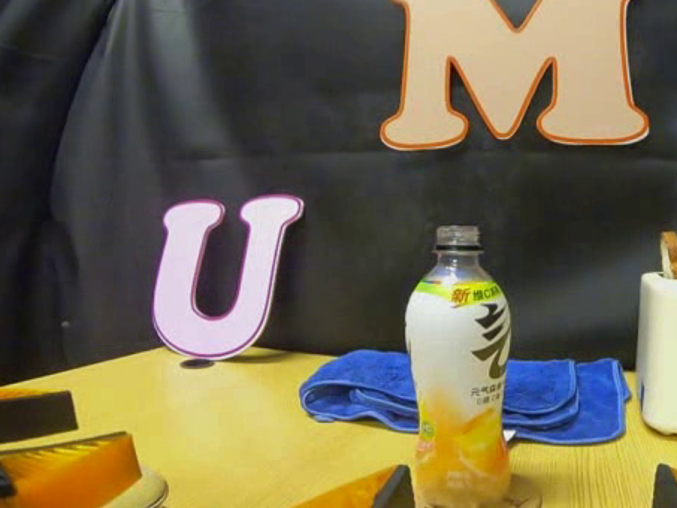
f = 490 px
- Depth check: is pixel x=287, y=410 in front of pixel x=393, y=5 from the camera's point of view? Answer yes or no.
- yes
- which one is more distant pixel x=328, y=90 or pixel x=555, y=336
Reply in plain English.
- Pixel x=328, y=90 sits farther back.
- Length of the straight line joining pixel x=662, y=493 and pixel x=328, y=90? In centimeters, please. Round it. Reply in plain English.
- I get 71 cm.
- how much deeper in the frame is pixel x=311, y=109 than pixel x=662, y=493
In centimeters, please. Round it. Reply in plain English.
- That's about 62 cm.
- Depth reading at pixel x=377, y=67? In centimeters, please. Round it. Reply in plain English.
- Somewhere near 67 cm.
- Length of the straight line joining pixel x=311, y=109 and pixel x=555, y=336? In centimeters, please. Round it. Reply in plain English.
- Roughly 52 cm in a straight line.
